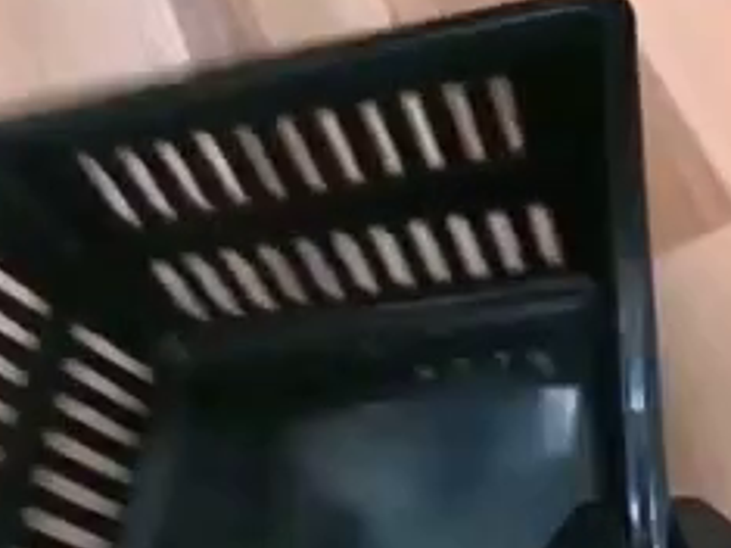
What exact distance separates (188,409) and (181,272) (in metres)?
0.027

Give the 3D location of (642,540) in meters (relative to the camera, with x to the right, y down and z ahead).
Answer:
(0.025, 0.024, 0.089)

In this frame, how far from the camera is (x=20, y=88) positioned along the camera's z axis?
9.83 inches

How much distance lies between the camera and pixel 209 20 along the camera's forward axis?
0.246m

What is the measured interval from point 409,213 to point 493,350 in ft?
0.096

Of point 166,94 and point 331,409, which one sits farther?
point 331,409

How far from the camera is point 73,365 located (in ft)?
0.601

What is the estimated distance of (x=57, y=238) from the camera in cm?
17.9

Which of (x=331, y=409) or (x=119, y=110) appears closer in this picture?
(x=119, y=110)

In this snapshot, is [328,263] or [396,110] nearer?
[396,110]

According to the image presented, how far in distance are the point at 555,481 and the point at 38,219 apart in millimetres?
94

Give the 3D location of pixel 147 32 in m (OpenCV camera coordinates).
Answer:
(-0.048, -0.054, 0.249)

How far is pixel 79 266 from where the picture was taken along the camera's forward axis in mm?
183

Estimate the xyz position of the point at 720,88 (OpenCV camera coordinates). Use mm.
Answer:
(73, -39, 205)

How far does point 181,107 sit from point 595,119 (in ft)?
0.198

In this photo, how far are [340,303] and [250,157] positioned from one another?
36 mm

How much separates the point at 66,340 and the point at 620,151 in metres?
0.105

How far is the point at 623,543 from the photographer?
8.8 cm

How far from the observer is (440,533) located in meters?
0.167

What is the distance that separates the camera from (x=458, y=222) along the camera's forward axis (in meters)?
0.168

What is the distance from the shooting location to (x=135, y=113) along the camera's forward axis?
0.525 ft
